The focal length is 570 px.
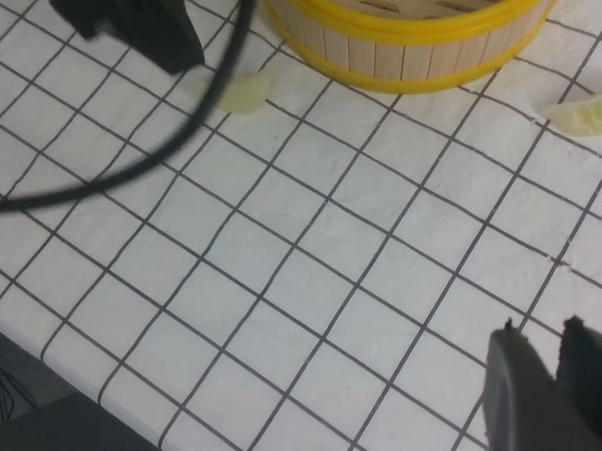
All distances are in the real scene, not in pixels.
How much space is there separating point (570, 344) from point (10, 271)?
1.250 ft

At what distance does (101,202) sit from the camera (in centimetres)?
40.6

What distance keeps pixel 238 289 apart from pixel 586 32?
29.9 centimetres

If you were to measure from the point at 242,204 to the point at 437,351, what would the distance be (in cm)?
15.9

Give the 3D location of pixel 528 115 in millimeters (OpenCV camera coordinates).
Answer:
(154, -74, 384)

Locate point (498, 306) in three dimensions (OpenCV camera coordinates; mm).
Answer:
(121, 50, 347)

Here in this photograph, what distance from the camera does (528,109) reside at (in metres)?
0.385

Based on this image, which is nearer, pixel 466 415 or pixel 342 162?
pixel 466 415

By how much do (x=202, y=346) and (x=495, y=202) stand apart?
21.0 cm

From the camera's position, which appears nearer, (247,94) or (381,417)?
(381,417)

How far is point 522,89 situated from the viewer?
390 millimetres

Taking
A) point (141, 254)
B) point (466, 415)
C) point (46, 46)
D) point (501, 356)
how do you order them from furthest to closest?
point (46, 46) > point (141, 254) > point (466, 415) > point (501, 356)

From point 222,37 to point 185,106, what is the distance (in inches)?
2.46

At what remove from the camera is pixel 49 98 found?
443 millimetres

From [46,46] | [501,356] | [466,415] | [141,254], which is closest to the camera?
[501,356]

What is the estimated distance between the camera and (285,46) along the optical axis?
42.8 centimetres

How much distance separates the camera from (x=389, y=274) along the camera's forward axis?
0.361m

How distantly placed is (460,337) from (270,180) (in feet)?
0.533

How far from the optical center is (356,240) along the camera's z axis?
37.1 centimetres

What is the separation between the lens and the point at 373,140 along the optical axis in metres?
0.393

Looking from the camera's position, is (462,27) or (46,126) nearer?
(462,27)

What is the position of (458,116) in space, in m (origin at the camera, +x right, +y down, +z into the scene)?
(0.108, -0.075, 0.390)

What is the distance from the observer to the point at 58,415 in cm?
56.6
